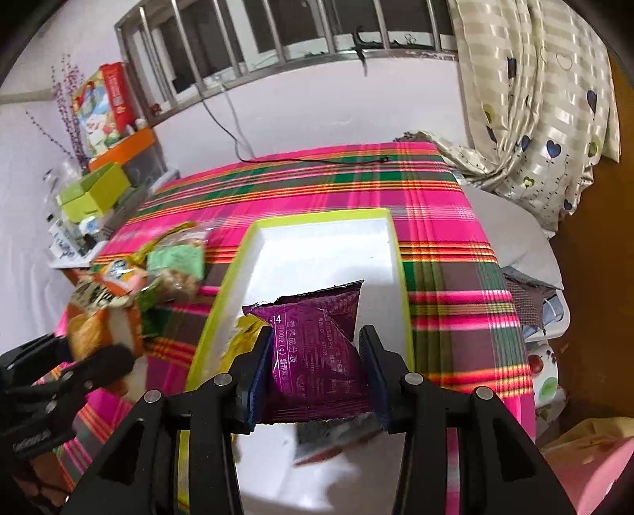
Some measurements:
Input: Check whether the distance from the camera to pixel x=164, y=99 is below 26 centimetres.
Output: No
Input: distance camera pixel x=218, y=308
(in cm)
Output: 19.8 centimetres
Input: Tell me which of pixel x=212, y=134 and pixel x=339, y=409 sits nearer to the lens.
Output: Pixel x=339, y=409
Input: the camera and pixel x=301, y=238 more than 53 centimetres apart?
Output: No
